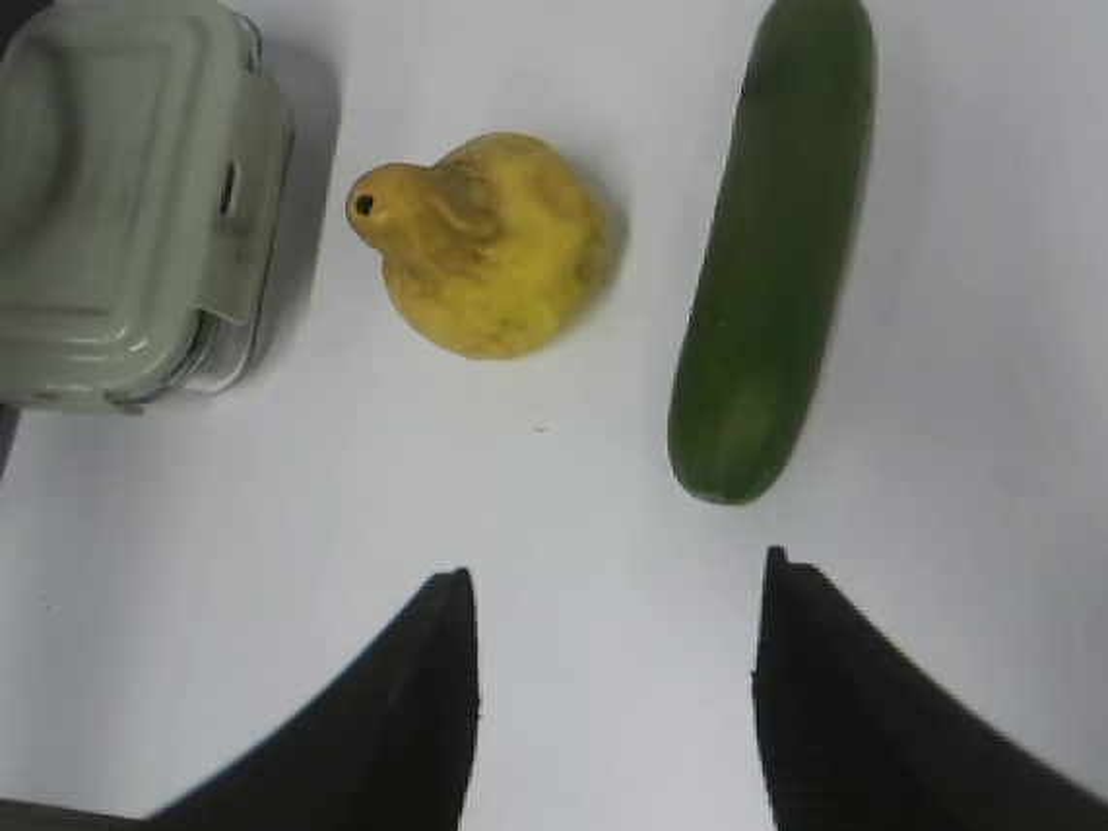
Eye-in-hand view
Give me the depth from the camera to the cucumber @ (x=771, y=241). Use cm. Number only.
28.6
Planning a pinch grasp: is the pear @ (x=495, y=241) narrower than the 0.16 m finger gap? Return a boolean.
true
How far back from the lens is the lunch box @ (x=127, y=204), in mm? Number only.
315
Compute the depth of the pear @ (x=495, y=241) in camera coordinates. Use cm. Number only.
28.1
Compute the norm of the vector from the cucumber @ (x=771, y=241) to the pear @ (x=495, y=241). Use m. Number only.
0.082
